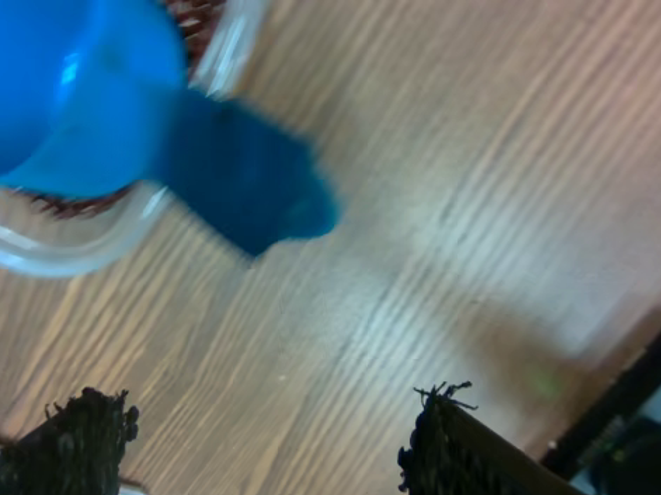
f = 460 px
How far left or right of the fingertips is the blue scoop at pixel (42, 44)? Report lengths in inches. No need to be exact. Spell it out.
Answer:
four inches to the left
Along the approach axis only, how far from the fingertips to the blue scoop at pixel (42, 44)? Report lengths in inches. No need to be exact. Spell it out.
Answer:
five inches
